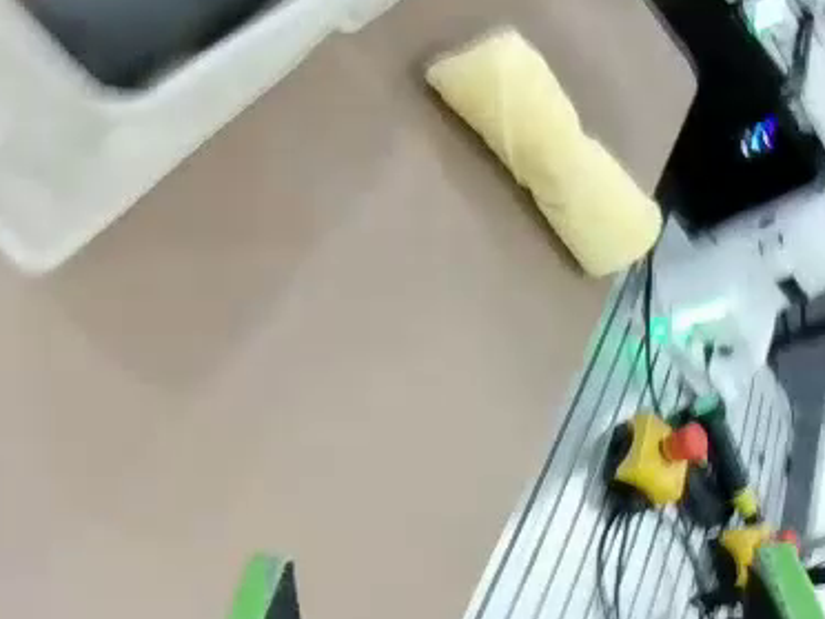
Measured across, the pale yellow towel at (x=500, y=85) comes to 65 mm.
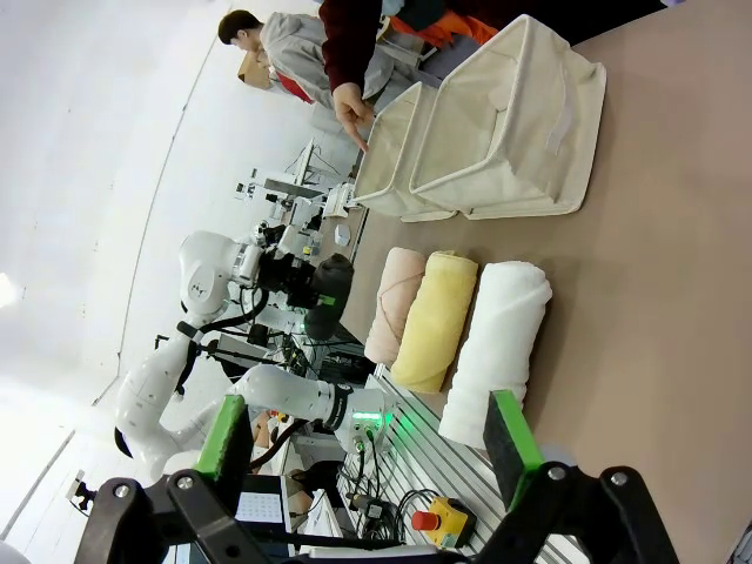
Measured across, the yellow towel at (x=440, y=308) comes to 83 mm.
